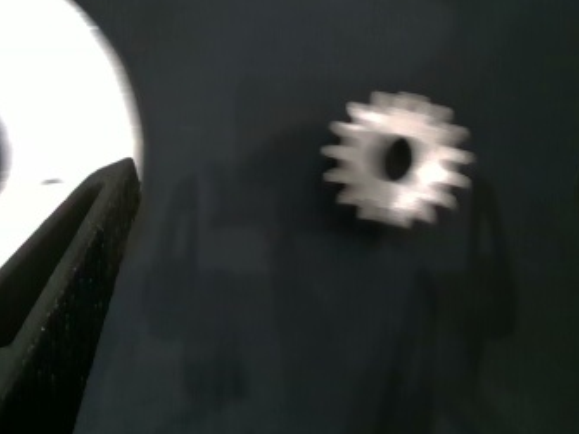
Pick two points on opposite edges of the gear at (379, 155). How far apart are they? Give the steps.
Physical span ≈ 4.3 cm
Endpoints: (325, 148), (457, 167)
Apparent span = √((457 - 325)² + (167 - 148)²) = 133 px
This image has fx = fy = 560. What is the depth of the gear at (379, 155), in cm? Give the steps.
Depth = focal length · physical span / apparent span = 560 · 4.3 / 133 = 18.1 cm
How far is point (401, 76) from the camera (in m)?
0.197
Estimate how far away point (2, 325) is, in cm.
8.3
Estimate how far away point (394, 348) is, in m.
0.205
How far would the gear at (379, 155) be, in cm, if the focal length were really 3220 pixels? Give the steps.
Depth = focal length · physical span / apparent span = 3220 · 4.3 / 133 = 104.1 cm
